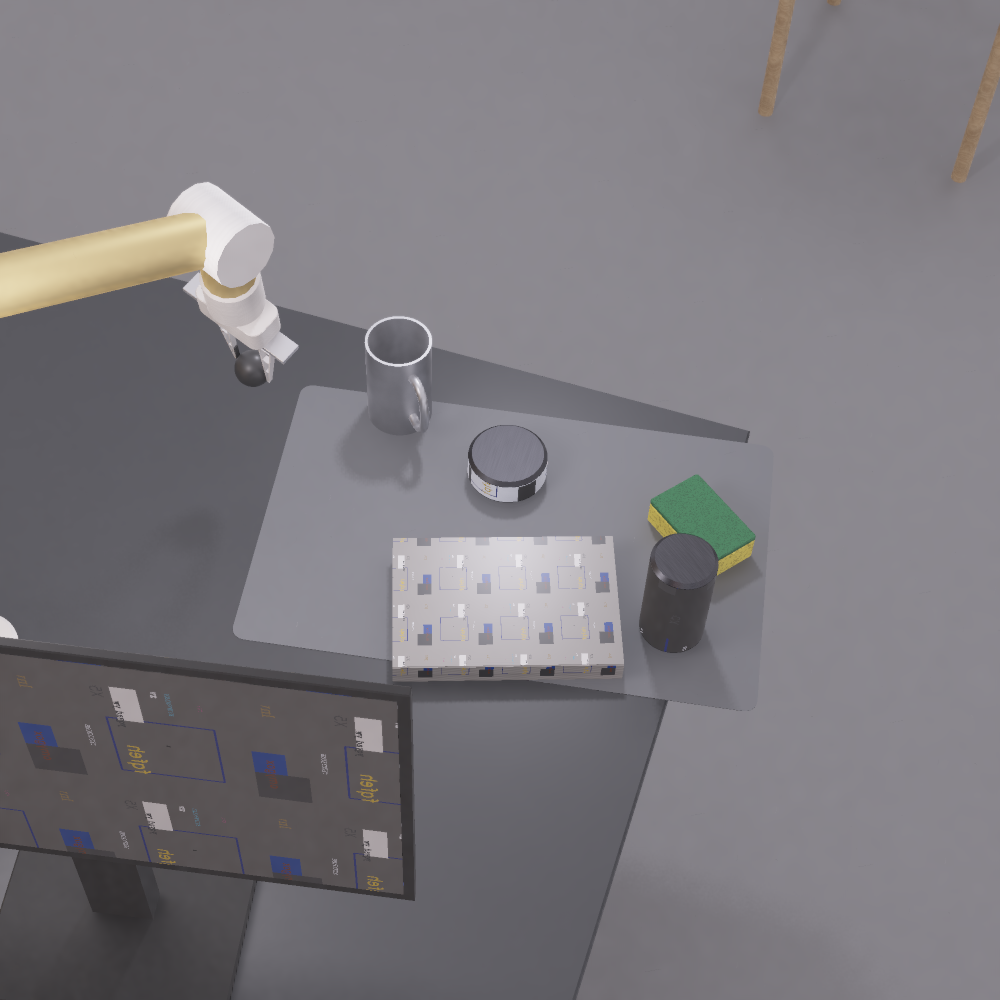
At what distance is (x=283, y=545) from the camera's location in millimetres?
1799

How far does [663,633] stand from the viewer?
1705 millimetres

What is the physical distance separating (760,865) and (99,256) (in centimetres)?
133.5

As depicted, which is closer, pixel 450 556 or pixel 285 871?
pixel 285 871

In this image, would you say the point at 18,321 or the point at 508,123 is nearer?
the point at 18,321

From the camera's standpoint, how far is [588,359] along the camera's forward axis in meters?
2.87

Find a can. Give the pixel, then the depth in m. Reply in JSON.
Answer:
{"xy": [507, 463], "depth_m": 1.828}

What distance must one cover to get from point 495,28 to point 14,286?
218.0cm

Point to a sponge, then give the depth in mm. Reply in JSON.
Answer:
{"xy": [702, 520], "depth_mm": 1790}

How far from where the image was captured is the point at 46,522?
1.81 metres

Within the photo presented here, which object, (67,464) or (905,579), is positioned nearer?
(67,464)

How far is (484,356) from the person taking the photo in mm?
2867

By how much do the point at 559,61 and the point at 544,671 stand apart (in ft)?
6.31

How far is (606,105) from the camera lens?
128.18 inches

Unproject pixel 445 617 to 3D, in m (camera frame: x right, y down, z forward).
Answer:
(-0.054, 0.117, 1.720)

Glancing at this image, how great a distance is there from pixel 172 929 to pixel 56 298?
1.853ft

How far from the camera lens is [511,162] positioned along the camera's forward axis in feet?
10.34

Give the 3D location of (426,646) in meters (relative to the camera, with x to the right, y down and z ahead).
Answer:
(-0.072, 0.144, 1.699)

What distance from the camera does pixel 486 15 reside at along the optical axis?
3.41 m
